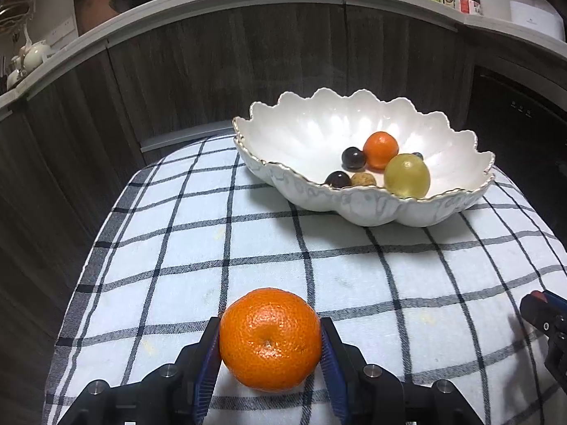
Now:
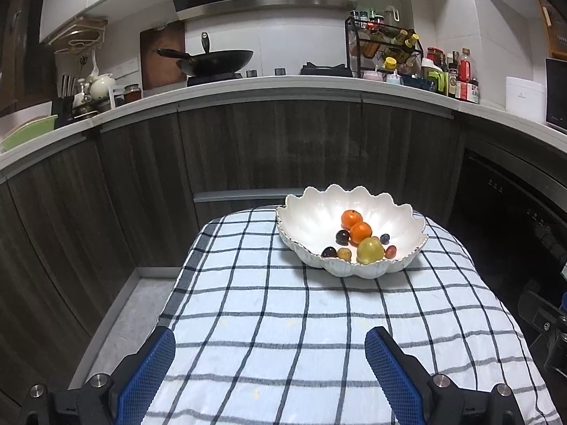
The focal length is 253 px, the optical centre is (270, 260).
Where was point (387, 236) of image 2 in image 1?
[418, 155]
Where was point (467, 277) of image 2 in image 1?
[533, 220]
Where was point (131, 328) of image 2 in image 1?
hidden
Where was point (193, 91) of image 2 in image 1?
[123, 19]
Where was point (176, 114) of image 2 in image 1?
[105, 51]
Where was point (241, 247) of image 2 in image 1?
[183, 193]
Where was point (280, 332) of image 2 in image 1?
hidden
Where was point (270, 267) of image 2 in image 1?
[231, 219]
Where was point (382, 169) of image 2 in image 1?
[377, 88]
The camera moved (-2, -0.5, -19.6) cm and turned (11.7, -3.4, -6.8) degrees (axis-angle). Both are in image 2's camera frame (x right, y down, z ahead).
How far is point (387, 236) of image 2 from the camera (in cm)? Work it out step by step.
In image 1: (418, 155)
Lens distortion: too large to triangulate
Depth ≈ 45.2 cm
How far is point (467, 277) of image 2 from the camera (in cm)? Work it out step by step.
In image 1: (533, 220)
Lens distortion: too large to triangulate
Depth ≈ 35.6 cm
